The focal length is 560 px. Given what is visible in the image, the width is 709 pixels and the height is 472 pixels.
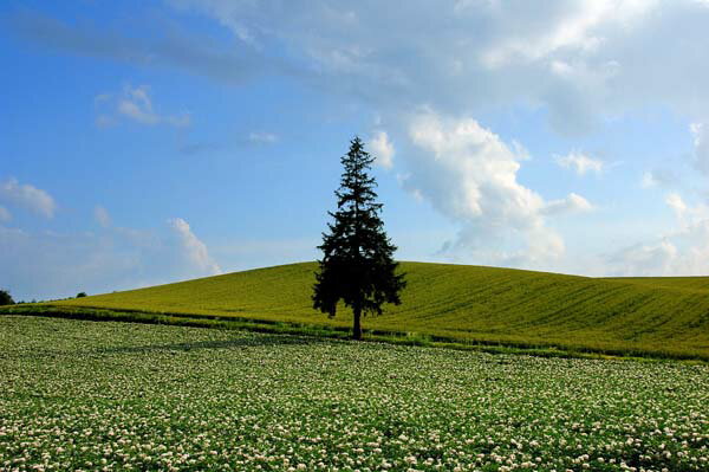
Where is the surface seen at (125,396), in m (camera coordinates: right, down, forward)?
(-11.22, 7.88, 27.34)

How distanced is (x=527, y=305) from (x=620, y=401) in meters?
48.7

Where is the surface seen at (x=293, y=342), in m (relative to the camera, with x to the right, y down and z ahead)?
(-5.61, 9.80, 51.34)

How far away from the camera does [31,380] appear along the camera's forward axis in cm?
3275

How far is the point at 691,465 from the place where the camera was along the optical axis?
14.3 m

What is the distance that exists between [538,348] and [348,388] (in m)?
27.6

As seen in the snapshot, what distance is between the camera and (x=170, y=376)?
33.7 meters

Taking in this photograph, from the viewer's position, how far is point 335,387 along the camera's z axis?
1137 inches

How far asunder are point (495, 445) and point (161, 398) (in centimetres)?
1676

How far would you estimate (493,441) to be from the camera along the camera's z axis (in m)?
16.8

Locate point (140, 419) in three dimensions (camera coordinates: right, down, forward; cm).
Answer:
(-822, 702, 2138)

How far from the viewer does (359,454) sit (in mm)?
15711

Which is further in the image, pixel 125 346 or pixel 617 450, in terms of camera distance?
pixel 125 346

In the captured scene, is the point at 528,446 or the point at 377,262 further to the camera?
the point at 377,262

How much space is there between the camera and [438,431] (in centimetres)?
1828

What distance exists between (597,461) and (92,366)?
33.8 m

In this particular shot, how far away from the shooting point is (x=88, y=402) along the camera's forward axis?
84.7 feet

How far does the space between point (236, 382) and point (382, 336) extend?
26.9m

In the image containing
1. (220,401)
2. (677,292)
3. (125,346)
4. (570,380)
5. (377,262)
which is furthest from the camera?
(677,292)

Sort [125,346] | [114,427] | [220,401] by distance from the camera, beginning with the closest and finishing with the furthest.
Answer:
[114,427], [220,401], [125,346]

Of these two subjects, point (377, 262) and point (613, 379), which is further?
point (377, 262)

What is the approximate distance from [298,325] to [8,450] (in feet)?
146

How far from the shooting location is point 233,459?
15.5 meters
